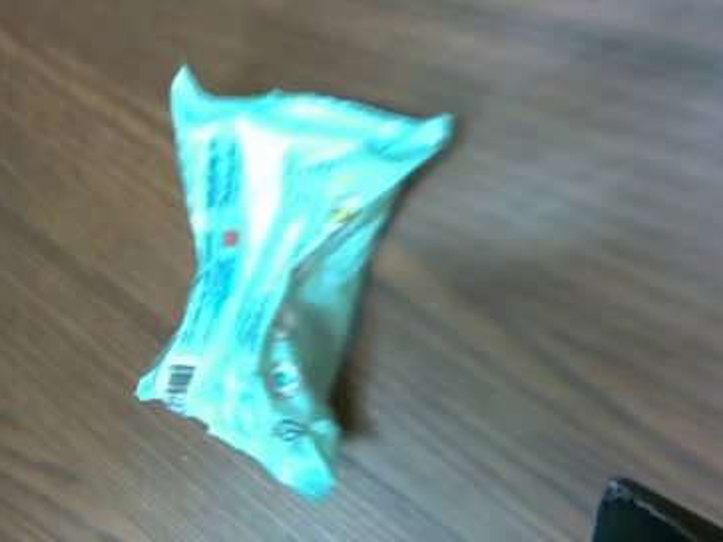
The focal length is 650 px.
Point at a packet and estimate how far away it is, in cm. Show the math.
Location: (297, 162)
Endpoints: (248, 453), (313, 96)
Size in pixels = √((313 − 248)² + (453 − 96)²) = 363 px
Real size ≈ 11.4 cm
Depth = focal length × real size / size in pixels = 650 × 11.4 / 363 = 20.4 cm
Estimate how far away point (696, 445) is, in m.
0.176
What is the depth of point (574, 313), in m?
0.185
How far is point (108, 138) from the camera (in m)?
0.253
